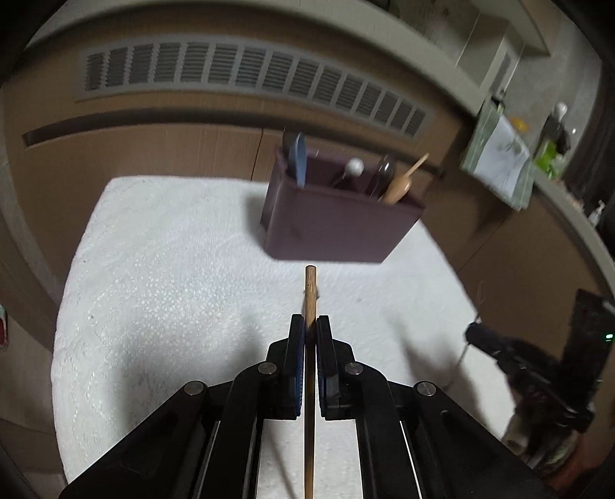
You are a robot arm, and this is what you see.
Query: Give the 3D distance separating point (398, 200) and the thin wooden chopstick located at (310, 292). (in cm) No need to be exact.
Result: 23 cm
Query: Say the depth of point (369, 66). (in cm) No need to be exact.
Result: 26 cm
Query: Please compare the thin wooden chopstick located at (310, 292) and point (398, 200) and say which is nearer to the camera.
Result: The thin wooden chopstick located at (310, 292)
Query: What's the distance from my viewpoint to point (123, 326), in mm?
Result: 160 mm
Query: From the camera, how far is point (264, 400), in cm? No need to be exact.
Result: 7 cm
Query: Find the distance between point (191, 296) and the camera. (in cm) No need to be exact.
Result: 21 cm
